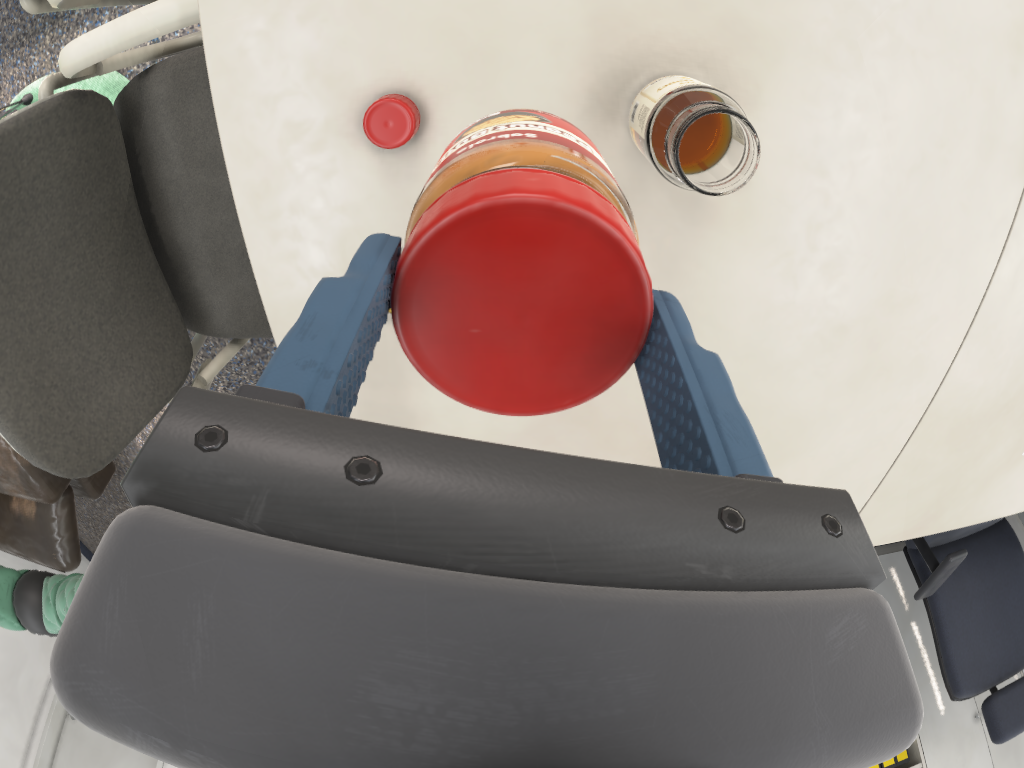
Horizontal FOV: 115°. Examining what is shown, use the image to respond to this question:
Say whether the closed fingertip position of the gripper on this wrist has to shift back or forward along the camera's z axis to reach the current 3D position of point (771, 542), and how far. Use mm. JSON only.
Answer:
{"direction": "back", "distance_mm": 86}

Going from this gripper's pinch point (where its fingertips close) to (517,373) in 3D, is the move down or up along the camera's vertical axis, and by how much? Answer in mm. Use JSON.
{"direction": "down", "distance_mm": 25}

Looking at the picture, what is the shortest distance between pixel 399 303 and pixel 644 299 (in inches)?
2.55

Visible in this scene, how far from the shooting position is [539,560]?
0.182ft

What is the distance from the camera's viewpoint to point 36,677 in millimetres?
1659

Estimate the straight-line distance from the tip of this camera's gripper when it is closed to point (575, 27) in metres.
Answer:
0.255

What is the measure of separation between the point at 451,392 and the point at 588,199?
0.226ft

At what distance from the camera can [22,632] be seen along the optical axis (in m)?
1.659

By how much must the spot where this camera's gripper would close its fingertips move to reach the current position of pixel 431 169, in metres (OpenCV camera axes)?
(-0.063, -0.131, 0.204)

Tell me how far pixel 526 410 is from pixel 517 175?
70 millimetres

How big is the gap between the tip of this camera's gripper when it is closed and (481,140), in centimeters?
5.2

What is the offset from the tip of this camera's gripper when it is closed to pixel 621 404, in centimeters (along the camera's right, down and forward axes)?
(10.7, 4.9, 35.4)

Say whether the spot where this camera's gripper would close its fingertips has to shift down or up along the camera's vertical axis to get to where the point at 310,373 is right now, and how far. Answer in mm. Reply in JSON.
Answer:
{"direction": "down", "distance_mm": 26}

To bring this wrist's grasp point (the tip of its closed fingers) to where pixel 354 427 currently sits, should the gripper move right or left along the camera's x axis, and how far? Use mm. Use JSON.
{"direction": "left", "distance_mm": 23}

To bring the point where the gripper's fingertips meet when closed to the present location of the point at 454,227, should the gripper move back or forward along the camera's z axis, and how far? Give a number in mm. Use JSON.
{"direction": "back", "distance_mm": 32}

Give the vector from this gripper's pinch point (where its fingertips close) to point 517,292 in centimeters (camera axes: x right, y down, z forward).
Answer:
(-0.1, 0.5, -2.0)

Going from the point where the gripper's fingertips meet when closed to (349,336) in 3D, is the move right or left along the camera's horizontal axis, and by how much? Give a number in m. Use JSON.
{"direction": "left", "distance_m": 0.036}

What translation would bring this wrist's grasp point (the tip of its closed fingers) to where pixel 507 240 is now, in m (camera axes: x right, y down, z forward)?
(-0.004, -0.007, -0.029)

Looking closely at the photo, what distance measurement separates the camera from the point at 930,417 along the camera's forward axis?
20.36 inches

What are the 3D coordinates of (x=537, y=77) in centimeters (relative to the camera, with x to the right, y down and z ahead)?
(1.8, -21.2, 30.9)
